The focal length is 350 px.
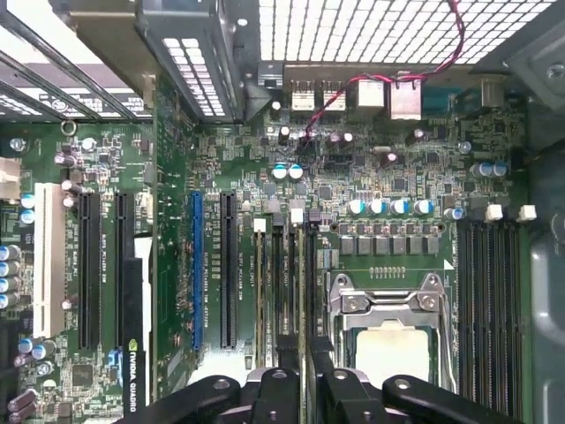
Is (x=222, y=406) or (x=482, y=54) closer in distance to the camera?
(x=222, y=406)

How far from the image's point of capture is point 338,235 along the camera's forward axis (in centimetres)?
21.2

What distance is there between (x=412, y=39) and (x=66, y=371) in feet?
0.84

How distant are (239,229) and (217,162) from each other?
0.04 m

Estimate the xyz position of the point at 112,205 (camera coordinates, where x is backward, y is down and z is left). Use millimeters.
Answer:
(-209, -7, 101)

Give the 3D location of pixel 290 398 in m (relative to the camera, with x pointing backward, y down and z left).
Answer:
(-0.091, 0.047, -0.003)

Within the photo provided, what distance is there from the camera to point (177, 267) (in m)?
0.17

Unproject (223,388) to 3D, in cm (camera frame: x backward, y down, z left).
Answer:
(-9.6, 4.7, 1.6)

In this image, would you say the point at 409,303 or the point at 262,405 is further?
the point at 409,303

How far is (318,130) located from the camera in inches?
8.40

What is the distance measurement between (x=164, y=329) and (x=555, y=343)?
21.9 centimetres

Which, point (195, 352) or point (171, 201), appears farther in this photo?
point (195, 352)

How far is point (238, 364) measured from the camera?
8.17 inches

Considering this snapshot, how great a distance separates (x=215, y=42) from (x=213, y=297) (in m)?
0.14

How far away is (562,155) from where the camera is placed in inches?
7.59

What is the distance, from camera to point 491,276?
213mm

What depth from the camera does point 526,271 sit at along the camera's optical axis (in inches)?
8.49

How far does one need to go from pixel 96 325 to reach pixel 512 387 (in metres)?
0.25

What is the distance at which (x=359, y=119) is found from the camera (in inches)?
8.25

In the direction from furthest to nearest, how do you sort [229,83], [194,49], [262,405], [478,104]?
1. [478,104]
2. [229,83]
3. [194,49]
4. [262,405]

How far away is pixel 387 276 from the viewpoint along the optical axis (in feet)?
0.70

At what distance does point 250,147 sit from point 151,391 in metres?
0.14

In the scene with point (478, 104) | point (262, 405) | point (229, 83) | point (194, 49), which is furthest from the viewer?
point (478, 104)
